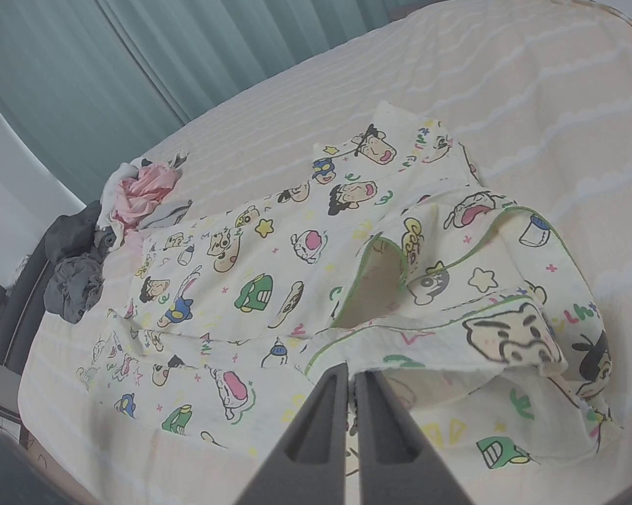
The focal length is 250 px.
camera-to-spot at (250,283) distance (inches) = 11.4
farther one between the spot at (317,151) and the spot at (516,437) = spot at (317,151)
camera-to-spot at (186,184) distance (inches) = 23.9
